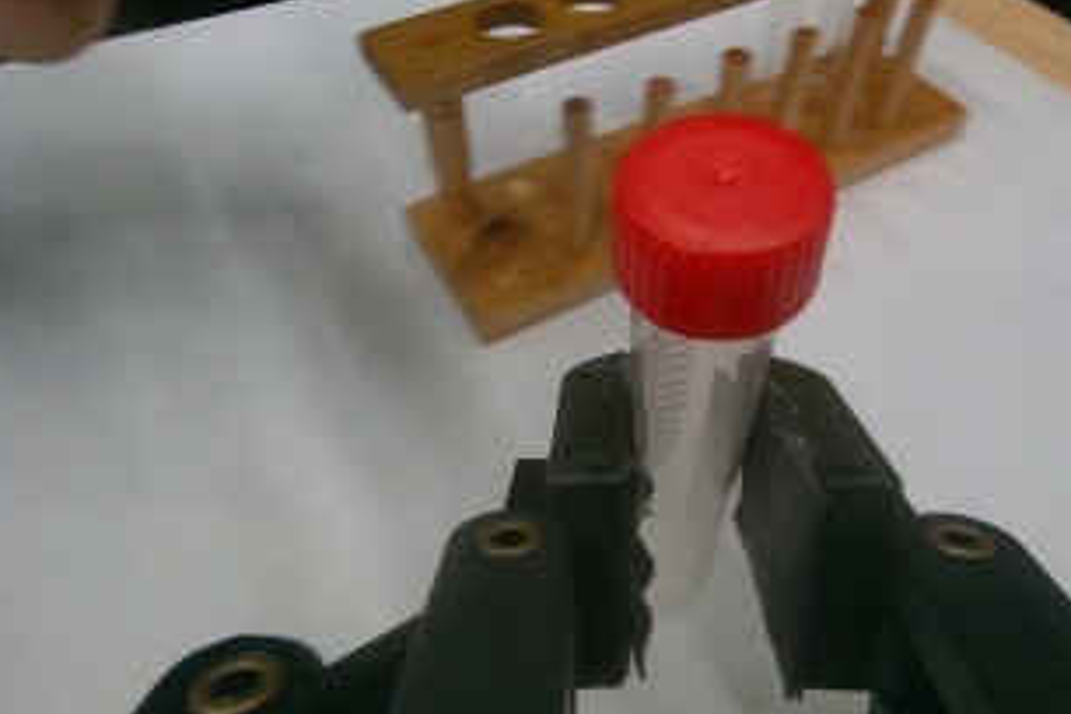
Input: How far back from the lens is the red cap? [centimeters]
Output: That's 5.5 cm.
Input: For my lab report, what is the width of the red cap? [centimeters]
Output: Looks like 1.5 cm.
